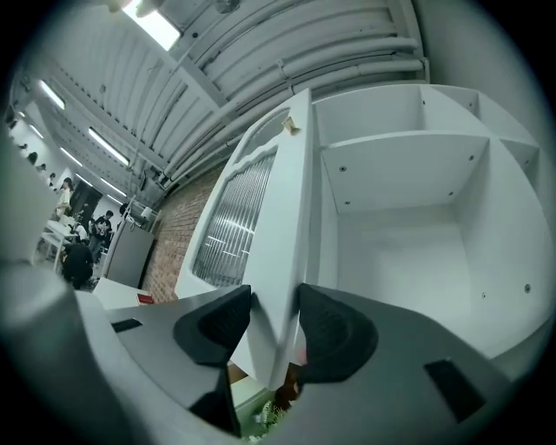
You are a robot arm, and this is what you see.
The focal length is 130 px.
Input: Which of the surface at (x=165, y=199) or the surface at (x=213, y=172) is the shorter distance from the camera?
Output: surface at (x=213, y=172)
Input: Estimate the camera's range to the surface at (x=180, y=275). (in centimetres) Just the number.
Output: 25
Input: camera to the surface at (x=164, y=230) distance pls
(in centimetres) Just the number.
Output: 156
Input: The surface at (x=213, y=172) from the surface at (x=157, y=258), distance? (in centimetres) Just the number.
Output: 129
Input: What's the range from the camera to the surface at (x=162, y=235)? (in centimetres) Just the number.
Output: 151
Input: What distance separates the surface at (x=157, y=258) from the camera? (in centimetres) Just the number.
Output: 128
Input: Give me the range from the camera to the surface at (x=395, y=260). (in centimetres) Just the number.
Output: 27
